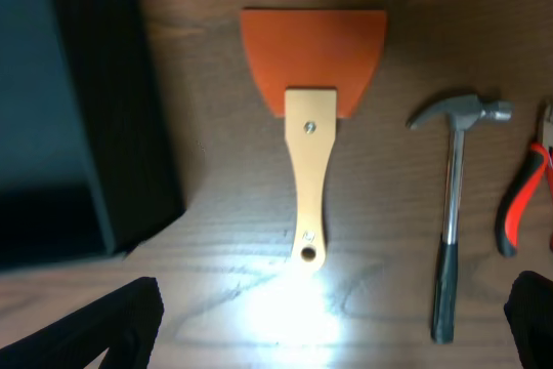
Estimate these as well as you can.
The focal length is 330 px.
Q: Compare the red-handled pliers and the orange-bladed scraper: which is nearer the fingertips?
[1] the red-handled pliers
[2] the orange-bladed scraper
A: 2
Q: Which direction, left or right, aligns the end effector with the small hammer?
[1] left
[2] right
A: 2
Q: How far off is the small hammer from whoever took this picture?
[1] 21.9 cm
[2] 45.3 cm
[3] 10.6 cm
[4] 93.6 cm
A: 1
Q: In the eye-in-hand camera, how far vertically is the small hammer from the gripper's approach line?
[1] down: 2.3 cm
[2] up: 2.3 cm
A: 2
